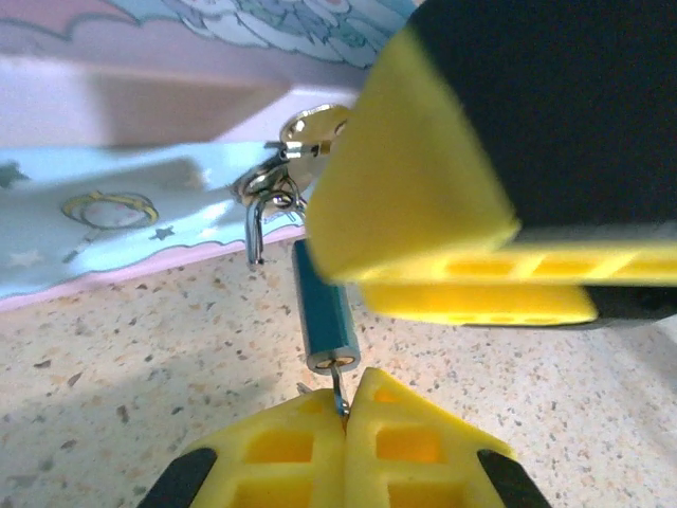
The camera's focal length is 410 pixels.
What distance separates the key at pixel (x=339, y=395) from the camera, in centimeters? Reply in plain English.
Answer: The camera is 8.1 cm from the key at pixel (x=339, y=395).
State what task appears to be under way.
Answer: The gripper seems to be using a key in a small padlock next to a decorated container.
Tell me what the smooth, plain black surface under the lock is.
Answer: The surface isn't plain black; it is a pale beige speckled tabletop.
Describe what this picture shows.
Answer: Yellow-and-black gripper fingers are at a small teal padlock on a speckled tabletop, beside a pastel cartoon-print container with a metal clasp.
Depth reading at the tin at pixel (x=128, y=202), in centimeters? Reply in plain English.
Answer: It's 8.9 cm away.
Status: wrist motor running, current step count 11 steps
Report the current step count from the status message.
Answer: 11 steps
